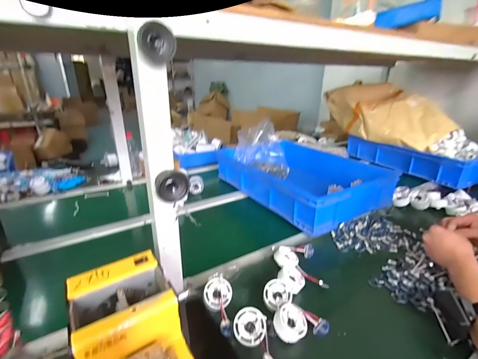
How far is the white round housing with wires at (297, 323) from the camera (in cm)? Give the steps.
Edges: (273, 324), (329, 324)
Physical span ≈ 10.1 cm
Apparent span = 329 − 273 = 56 px
Focal length ≈ 250 px
Depth = focal length × physical span ÷ apparent span = 250 × 10.1 ÷ 56 = 45.1 cm
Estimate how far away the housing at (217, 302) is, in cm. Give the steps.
Edges: (222, 274), (220, 332)
Physical span ≈ 10.9 cm
Apparent span = √((222 − 220)² + (332 − 274)²) = 58 px
Depth = focal length × physical span ÷ apparent span = 250 × 10.9 ÷ 58 = 47.0 cm
